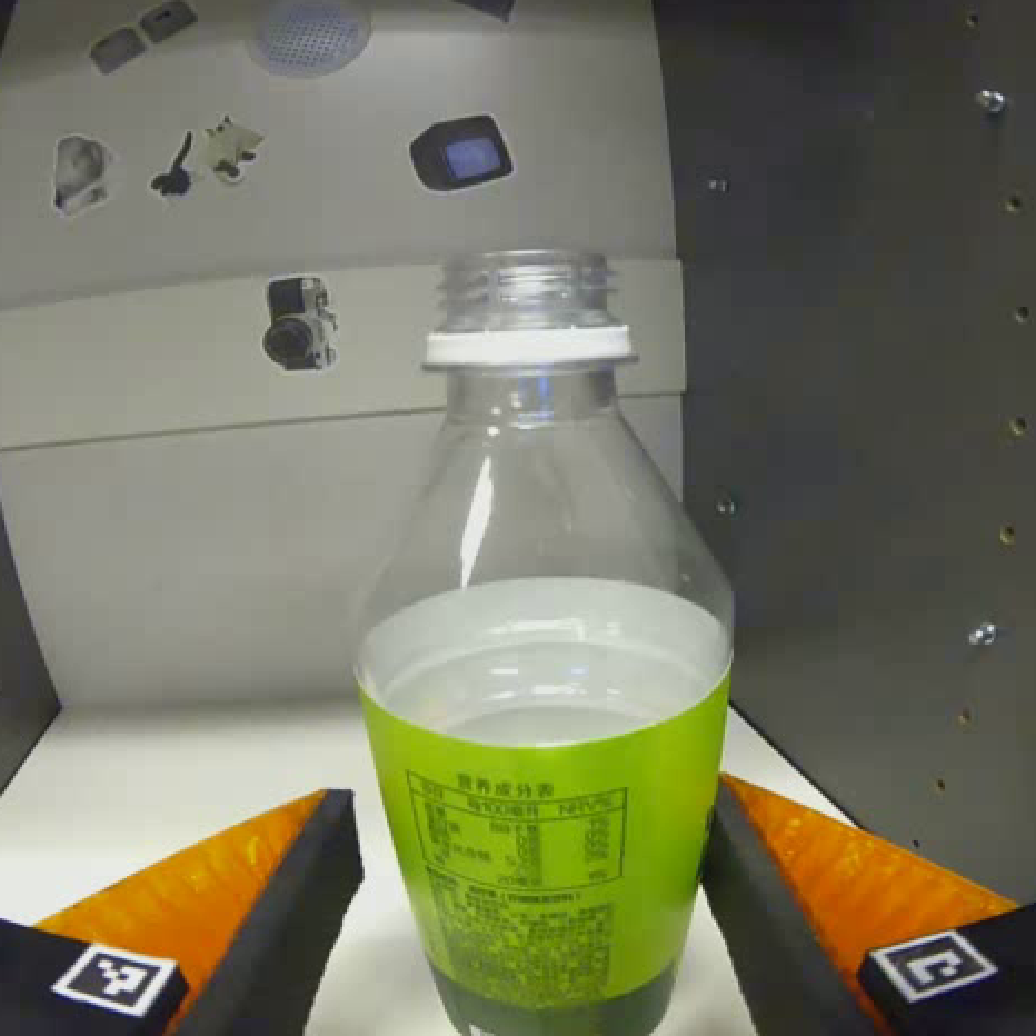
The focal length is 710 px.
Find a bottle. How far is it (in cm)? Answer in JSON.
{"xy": [552, 603], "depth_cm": 9.7}
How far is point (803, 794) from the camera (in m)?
0.235
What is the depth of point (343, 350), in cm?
30.6
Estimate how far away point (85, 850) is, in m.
0.198
